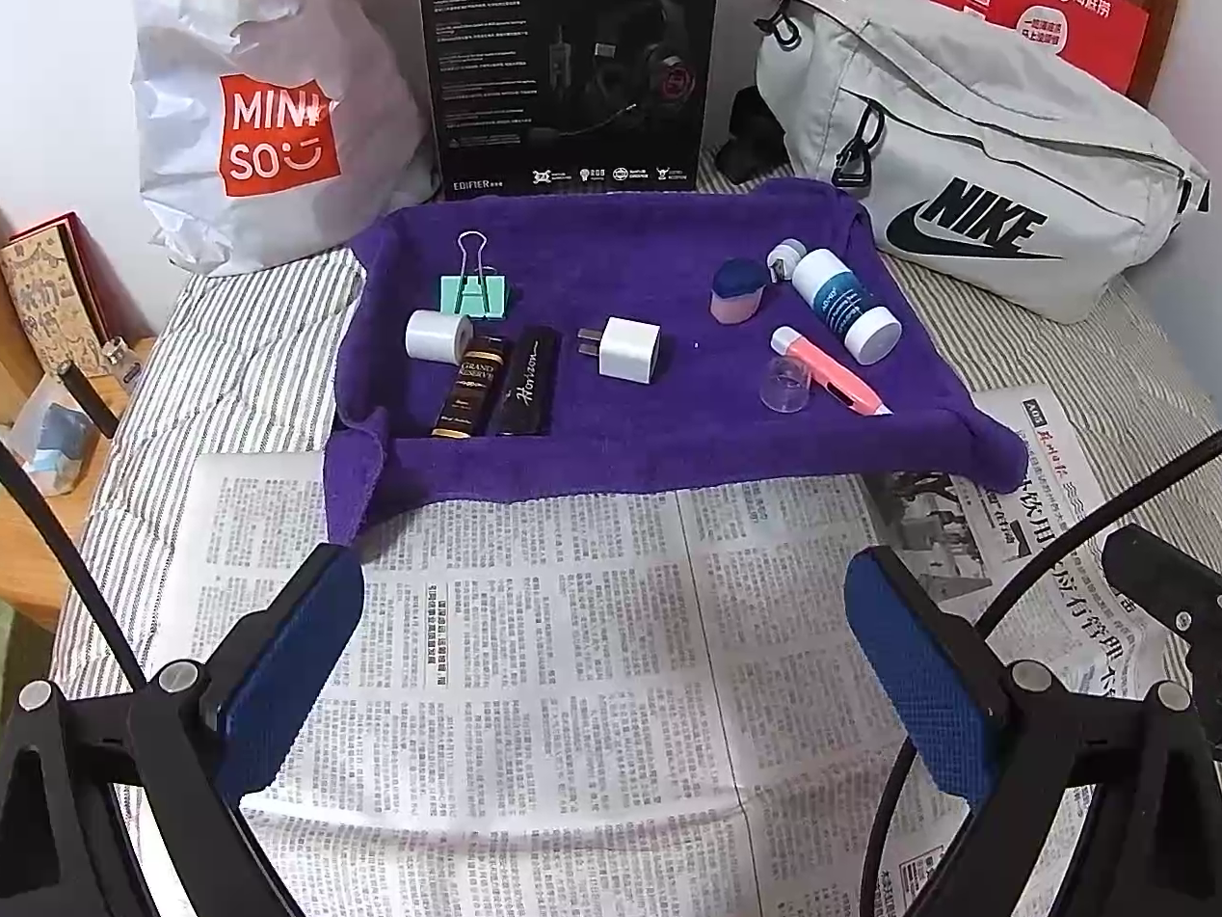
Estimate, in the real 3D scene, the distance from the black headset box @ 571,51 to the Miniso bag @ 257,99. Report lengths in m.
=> roughly 0.218 m
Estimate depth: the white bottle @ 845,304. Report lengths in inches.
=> roughly 13.1 in
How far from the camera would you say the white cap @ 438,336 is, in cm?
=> roughly 31.8 cm
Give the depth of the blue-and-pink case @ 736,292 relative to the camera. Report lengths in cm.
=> roughly 33.9 cm
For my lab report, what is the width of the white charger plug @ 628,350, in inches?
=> roughly 1.3 in
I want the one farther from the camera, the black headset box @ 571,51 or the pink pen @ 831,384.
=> the black headset box
